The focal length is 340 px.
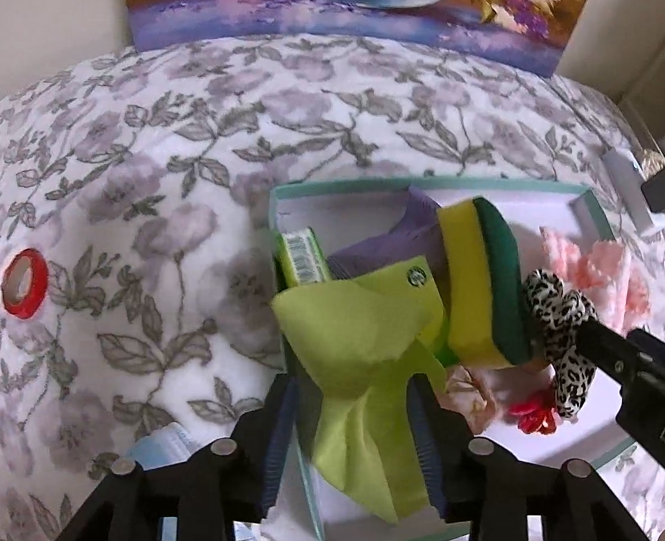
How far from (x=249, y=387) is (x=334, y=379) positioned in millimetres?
83

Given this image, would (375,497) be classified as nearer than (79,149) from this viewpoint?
Yes

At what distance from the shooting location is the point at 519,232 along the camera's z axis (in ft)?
0.84

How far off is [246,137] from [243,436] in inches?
10.05

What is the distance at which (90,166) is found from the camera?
258 millimetres

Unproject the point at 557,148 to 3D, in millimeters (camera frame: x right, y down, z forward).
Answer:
(258, -148, 314)

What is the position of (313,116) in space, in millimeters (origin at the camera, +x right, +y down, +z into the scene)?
(-18, -139, 283)

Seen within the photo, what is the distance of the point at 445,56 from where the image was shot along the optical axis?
35.9cm

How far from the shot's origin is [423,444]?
88 mm

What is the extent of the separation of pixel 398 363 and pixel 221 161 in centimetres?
21.3

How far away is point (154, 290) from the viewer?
0.712 feet

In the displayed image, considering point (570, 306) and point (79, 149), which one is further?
point (79, 149)

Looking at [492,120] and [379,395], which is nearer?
[379,395]

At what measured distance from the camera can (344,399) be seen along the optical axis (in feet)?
0.46

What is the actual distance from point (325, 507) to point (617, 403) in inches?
10.21

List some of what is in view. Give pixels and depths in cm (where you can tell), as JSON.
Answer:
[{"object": "floral table", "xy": [129, 205], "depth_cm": 24.2}, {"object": "green cloth", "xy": [367, 337], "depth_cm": 14.0}, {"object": "green packet", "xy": [303, 255], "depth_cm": 17.9}, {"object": "blue face mask", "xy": [165, 451], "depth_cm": 15.7}, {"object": "pale pink scrunchie", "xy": [472, 393], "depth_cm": 18.4}, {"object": "red tape roll", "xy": [22, 285]}]

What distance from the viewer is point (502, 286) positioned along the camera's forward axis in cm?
16.5

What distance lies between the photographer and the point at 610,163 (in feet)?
1.02
